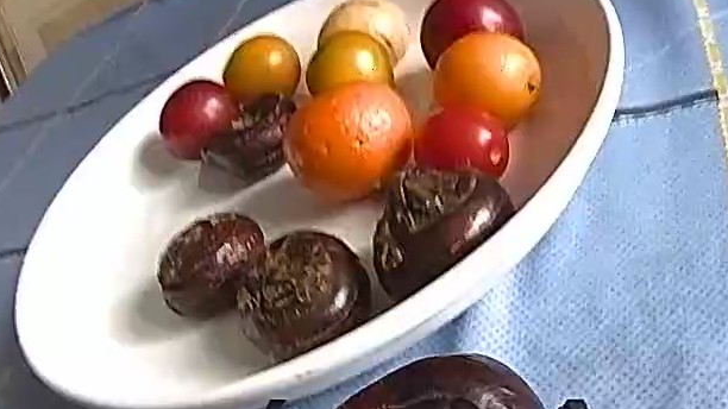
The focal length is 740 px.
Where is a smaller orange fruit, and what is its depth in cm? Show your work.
Pixel: (487, 70)
Edges: (439, 58), (540, 92)
Size in the image = sqrt((540 - 439)^2 + (92 - 58)^2) = 107 px
Actual size: about 3.6 cm
Depth = focal length * actual size / size in the image = 740 * 3.6 / 107 = 24.9 cm
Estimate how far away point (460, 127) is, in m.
0.229
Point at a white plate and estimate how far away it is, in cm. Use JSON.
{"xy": [98, 328], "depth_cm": 26.0}
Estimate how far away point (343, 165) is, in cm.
24.0
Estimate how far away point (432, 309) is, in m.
0.174
